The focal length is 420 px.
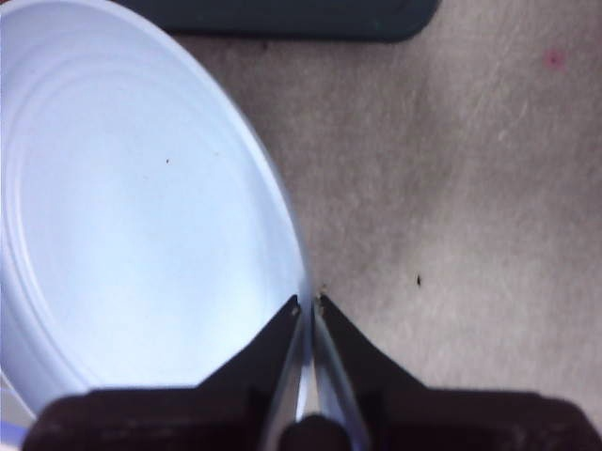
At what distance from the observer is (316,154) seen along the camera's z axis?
0.836 ft

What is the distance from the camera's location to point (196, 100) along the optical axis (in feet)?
0.478

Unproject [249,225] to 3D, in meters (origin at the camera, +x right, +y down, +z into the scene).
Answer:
(-0.022, 0.001, 0.158)

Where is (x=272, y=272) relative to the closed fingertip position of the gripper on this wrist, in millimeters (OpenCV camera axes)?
(-13, -8, 24)

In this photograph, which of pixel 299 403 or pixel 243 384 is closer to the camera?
pixel 243 384

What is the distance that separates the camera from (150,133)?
16.4cm

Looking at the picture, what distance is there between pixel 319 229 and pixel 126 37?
14.6 cm

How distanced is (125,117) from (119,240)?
5.7 centimetres

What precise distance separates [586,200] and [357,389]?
19.9 centimetres

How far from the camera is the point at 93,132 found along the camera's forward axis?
0.177m

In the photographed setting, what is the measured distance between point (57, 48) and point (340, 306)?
18.6cm

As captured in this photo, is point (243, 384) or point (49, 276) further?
point (49, 276)

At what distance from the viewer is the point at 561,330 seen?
22.3 centimetres

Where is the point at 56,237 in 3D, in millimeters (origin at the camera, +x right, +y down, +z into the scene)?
(-119, 6, 202)

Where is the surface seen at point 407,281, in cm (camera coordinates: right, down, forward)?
(5.7, 3.3, 24.2)

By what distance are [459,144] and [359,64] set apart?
7.4cm

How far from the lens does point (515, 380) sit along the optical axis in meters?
0.229

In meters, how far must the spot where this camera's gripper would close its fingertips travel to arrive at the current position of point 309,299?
0.011

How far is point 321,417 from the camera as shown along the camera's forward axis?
0.073 metres

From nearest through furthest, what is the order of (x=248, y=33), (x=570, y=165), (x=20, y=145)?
(x=20, y=145) < (x=570, y=165) < (x=248, y=33)

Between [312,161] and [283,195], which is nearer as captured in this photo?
[283,195]

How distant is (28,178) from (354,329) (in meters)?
0.175

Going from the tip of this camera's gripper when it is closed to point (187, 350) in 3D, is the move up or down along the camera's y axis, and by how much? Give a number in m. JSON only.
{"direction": "down", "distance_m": 0.030}

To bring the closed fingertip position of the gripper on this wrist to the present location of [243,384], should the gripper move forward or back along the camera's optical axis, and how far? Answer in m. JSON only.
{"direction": "back", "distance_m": 0.054}

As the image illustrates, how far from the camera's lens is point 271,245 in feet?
0.507

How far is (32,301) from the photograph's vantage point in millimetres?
211

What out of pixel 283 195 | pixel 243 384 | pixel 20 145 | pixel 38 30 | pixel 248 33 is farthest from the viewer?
pixel 248 33
